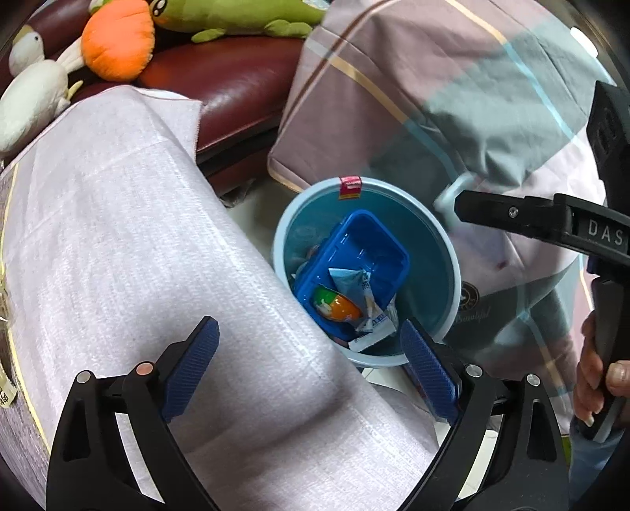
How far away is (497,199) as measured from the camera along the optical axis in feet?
0.323

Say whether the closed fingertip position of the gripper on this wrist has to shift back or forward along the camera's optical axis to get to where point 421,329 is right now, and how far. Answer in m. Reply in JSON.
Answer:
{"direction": "back", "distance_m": 0.034}

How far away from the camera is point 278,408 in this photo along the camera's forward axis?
0.410ft

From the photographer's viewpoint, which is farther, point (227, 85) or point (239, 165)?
point (239, 165)

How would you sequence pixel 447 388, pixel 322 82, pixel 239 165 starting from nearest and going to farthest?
pixel 447 388, pixel 322 82, pixel 239 165

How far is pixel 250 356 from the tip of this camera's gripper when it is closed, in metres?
0.045

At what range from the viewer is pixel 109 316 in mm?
123

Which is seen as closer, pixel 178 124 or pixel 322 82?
pixel 322 82

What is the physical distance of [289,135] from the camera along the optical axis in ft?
1.080

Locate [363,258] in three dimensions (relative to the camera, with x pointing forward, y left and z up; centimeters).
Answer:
(33.9, -7.8, -0.4)

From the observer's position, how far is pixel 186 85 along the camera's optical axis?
368 millimetres

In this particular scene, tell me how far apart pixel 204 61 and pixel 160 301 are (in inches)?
23.55

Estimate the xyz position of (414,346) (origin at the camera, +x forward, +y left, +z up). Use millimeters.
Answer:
(96, -48, -41)

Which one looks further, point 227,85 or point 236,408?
point 227,85

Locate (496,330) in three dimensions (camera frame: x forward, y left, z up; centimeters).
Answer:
(27.3, -28.6, -11.5)

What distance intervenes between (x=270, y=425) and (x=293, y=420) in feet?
0.048

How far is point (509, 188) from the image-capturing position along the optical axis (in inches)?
8.34

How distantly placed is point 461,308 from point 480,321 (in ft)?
0.142

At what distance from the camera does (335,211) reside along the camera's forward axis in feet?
1.094

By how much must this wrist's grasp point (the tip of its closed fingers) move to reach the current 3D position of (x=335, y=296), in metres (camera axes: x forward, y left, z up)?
(0.159, -0.033, -0.015)

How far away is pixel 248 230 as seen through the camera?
71.8cm

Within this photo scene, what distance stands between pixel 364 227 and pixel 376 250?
0.048 m

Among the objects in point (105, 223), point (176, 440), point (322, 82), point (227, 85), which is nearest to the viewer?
point (176, 440)

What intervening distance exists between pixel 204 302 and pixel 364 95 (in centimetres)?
30.8

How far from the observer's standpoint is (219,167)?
1.680ft

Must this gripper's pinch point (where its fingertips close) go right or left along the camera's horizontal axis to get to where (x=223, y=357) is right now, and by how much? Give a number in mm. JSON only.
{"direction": "left", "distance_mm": 51}

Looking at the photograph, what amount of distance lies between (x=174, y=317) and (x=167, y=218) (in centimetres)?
7.6
